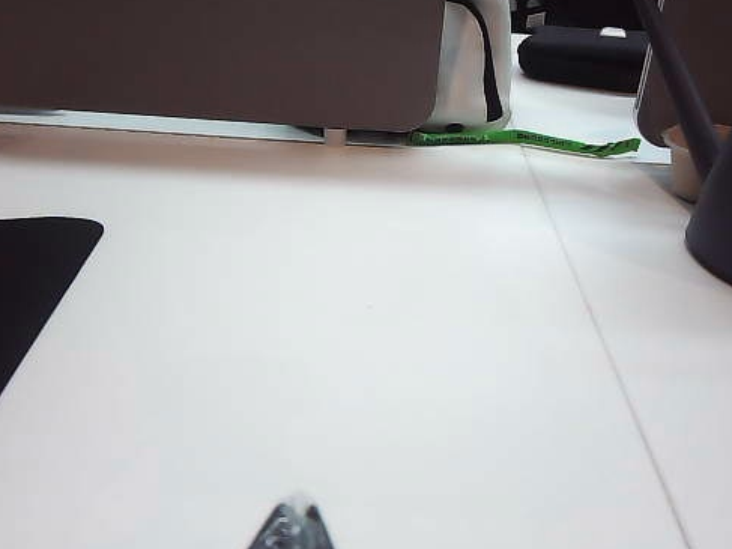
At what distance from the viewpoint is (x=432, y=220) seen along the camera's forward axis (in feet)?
1.84

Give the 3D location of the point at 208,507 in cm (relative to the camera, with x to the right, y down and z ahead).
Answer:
(-6.8, 9.9, 29.8)

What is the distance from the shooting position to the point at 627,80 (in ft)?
3.06

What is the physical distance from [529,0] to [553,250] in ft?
10.07

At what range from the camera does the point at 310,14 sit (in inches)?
25.30

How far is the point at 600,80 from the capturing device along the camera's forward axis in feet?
3.12

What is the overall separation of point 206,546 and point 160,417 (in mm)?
84

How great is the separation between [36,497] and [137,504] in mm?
44

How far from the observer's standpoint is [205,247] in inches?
19.75

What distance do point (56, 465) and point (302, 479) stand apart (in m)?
0.11

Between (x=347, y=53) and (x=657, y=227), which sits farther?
(x=347, y=53)

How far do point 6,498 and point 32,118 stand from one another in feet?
1.84

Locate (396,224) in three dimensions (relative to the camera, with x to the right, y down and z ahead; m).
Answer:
(0.024, -0.040, 0.549)

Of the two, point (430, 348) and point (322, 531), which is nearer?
point (322, 531)

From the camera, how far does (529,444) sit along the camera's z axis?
0.34m

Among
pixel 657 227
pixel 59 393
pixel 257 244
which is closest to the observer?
pixel 59 393

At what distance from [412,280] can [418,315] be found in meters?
0.04

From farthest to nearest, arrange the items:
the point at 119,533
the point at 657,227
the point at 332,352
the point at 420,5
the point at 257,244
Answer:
1. the point at 420,5
2. the point at 657,227
3. the point at 257,244
4. the point at 332,352
5. the point at 119,533

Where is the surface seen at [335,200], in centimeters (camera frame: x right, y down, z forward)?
(-2.6, -6.4, 58.6)

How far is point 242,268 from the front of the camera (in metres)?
0.48

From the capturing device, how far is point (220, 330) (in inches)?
16.25

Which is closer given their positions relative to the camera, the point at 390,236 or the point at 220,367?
the point at 220,367

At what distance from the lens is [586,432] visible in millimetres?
350
